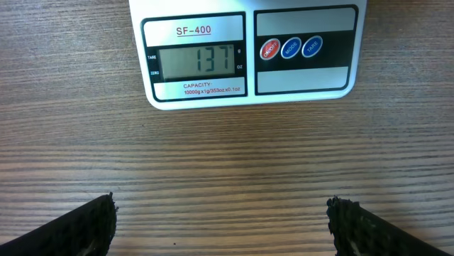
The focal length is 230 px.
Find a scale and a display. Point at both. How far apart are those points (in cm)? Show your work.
Scale: at (234, 52), depth ≈ 15.6 cm
Display: at (207, 60), depth ≈ 15.7 cm
Gap in the image plane ≈ 1.9 cm
Depth gap = 15.7 - 15.6 = 0.1 cm
Total distance = sqrt(gap in the image plane^2 + depth gap^2) = sqrt(1.9^2 + 0.1^2) = 1.9 cm
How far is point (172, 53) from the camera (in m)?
0.155
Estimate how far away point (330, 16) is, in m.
0.149
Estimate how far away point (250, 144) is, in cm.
19.5
